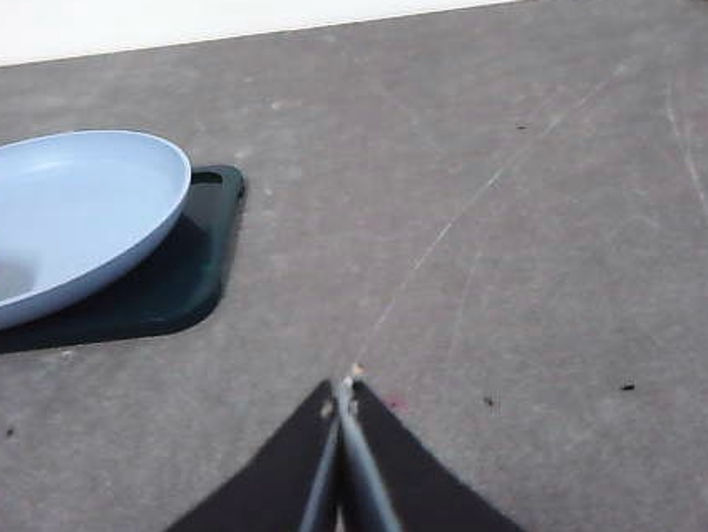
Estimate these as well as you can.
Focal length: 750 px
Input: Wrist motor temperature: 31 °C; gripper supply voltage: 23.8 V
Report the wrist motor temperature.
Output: The wrist motor temperature is 31 °C.
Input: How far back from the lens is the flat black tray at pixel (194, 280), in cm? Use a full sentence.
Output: The flat black tray at pixel (194, 280) lies at roughly 38.6 centimeters from the camera.
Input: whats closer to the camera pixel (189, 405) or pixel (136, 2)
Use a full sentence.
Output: Between pixel (189, 405) and pixel (136, 2), the one more in the foreground is pixel (189, 405).
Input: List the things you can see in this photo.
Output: A light blue dish, a dark flat tray under it, a scratched grey surface and the dark tips of a gripper are in view.
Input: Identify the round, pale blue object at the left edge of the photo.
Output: It is a shallow dish, like a plate or a low bowl.
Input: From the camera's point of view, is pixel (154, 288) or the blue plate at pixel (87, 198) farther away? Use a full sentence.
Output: Out of the blue plate at pixel (87, 198) and pixel (154, 288), the one further from the camera is the blue plate at pixel (87, 198).
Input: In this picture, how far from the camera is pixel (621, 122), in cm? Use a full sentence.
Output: The z-distance from the camera to pixel (621, 122) is 48.3 centimeters.
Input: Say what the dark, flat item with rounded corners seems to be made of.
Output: Probably plastic
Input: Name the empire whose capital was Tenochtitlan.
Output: Tenochtitlan was the capital of the Aztec Empire.
